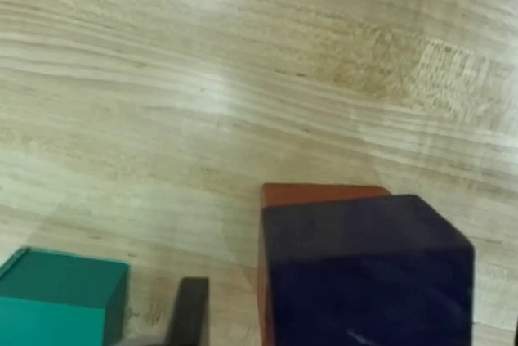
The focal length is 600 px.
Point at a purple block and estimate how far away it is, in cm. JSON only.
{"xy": [370, 327], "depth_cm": 14.5}
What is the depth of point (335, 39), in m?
0.222
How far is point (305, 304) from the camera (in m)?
0.144
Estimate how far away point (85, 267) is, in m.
0.237
